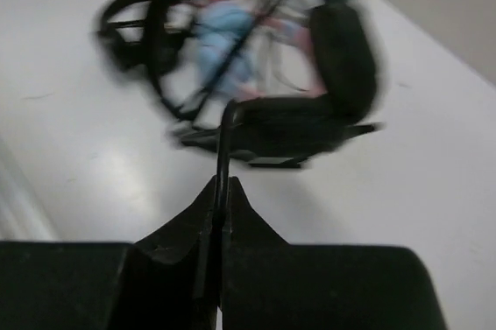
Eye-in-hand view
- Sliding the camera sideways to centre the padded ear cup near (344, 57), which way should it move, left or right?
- right
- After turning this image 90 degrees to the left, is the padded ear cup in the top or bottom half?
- top
